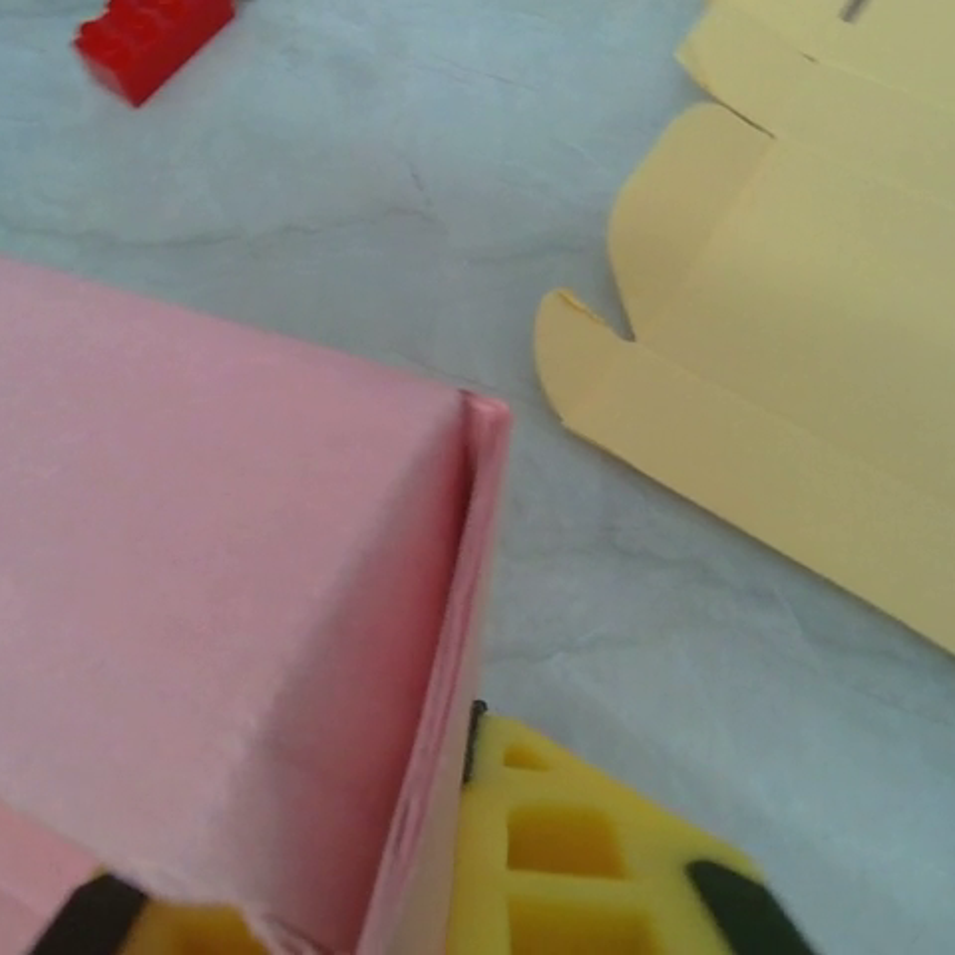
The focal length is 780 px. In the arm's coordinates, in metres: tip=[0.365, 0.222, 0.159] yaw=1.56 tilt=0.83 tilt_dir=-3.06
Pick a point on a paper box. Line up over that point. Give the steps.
Paper box: pixel (132, 568)
Going straight down, the gripper lands at: (470, 779)
Gap right in the image ≈ -0.024 m
Gap up in the image ≈ 0.019 m
Image right, in the arm's axes = (cos(yaw), sin(yaw)) = (cos(1.56), sin(1.56)) = (0.011, 1.000)
Image up, in the arm's axes = (-sin(yaw), cos(yaw)) = (-1.000, 0.011)
Move = gap right * image right + gap up * image up = -0.024 * (0.011, 1.000) + 0.019 * (-1.000, 0.011) = (-0.019, -0.024) m
Goal = tip + move = (0.365, 0.222) + (-0.019, -0.024) = (0.346, 0.198) m
Distance to move = sqrt((-0.019)^2 + (-0.024)^2) = 0.031 m
Lined up before the move (within 0.02 m)? 0.031 >= 0.02, so no
